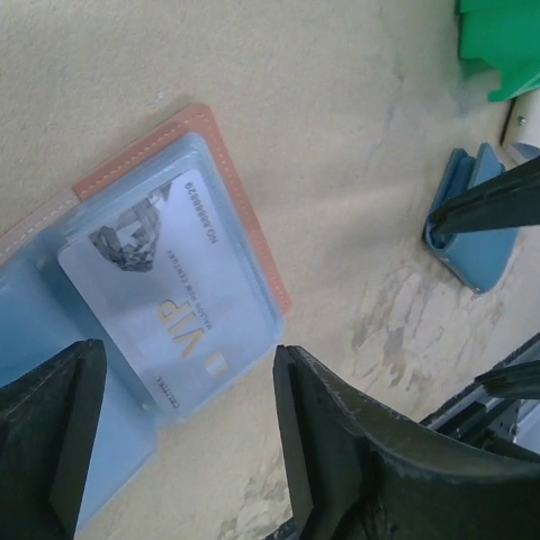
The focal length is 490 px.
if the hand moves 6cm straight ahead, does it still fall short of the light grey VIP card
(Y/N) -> N
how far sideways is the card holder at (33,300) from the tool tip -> The side-to-side move that centers the gripper on the card holder at (33,300) is 4.7cm left.
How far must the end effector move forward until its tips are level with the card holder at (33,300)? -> Along the tool axis, the card holder at (33,300) sits beyond the tool tip by 1.0cm.
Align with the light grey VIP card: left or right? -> The lateral correction needed for the light grey VIP card is to the left.
